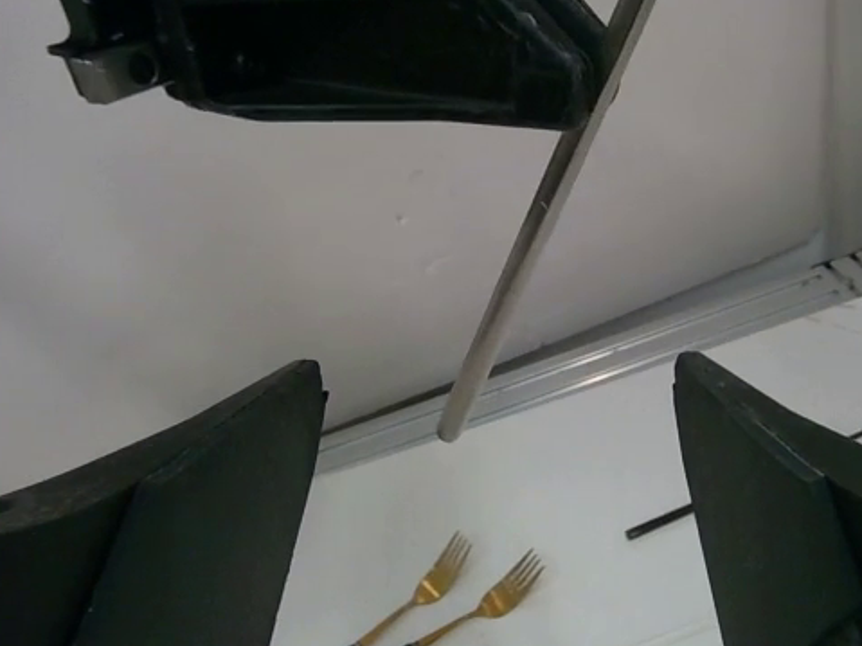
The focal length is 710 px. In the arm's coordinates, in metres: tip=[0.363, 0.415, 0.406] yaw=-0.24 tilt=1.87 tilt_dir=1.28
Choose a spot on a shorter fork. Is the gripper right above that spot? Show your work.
Shorter fork: at (506, 596)
Spot straight below the gripper: below the picture
Offset right in the picture ≈ -0.080 m
Offset up in the picture ≈ 0.193 m
Picture right, in the arm's axes = (cos(yaw), sin(yaw)) = (cos(-0.24), sin(-0.24)) = (0.971, -0.238)
Picture up, in the arm's axes = (-sin(yaw), cos(yaw)) = (0.238, 0.971)
Move = offset right × picture right + offset up × picture up = -0.080 × (0.971, -0.238) + 0.193 × (0.238, 0.971) = (-0.032, 0.206) m
Goal = tip + move = (0.363, 0.415) + (-0.032, 0.206) = (0.331, 0.621) m
Distance to move = √((-0.032)² + 0.206²) = 0.208 m
Lined up (within 0.02 m)? 0.208 ≥ 0.02, so no
